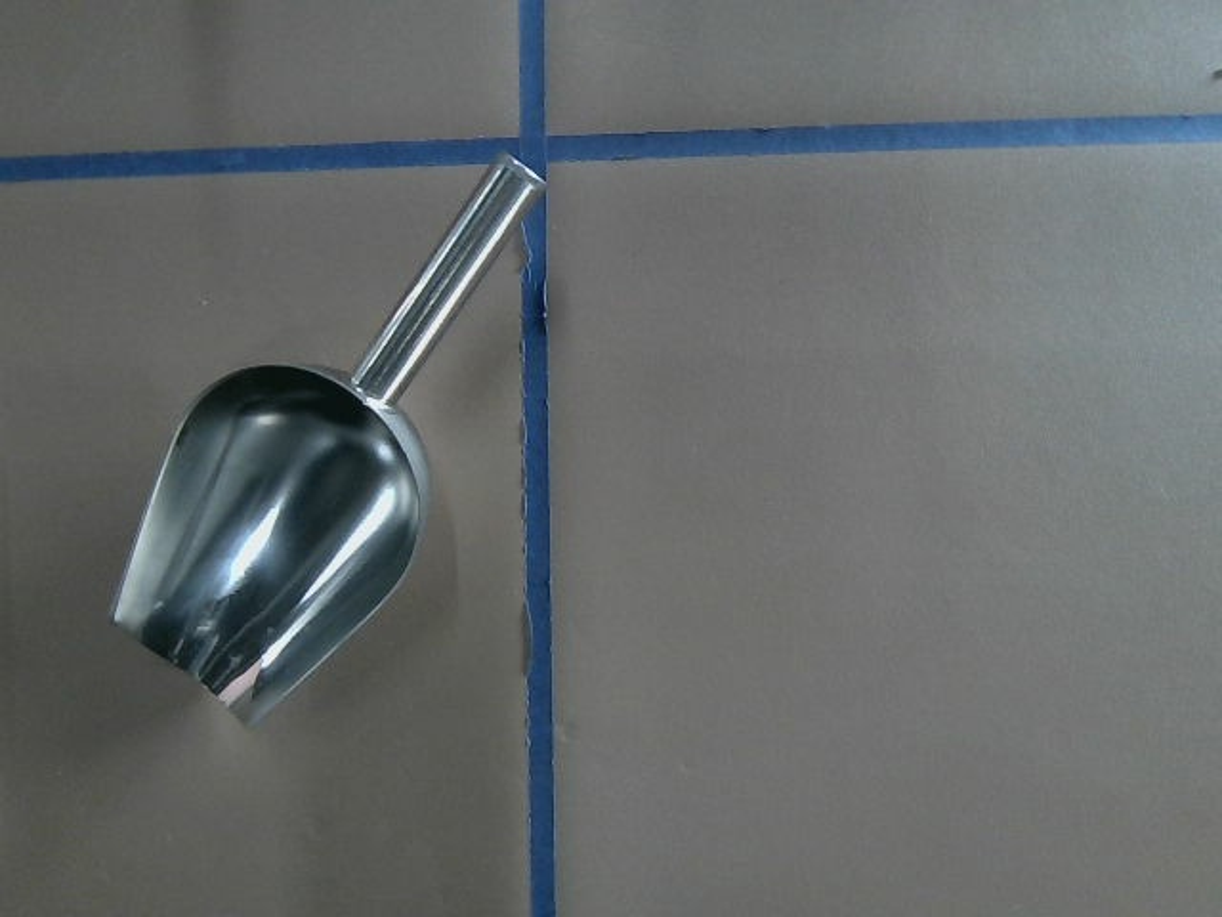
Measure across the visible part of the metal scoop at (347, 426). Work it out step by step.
Actual size: about 7.6 cm
Edges: (222, 380), (422, 455)
Size in pixels = sqrt((422 - 222)^2 + (455 - 380)^2) = 214 px
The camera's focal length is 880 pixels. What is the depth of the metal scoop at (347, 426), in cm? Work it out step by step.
Distance from the camera = focal length * actual size / size in pixels = 880 * 7.6 / 214 = 31.3 cm
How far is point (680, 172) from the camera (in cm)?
34.1
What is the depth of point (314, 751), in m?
0.357
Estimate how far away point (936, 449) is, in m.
0.339
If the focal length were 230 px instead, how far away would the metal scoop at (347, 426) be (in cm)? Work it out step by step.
Distance from the camera = focal length * actual size / size in pixels = 230 * 7.6 / 214 = 8.2 cm
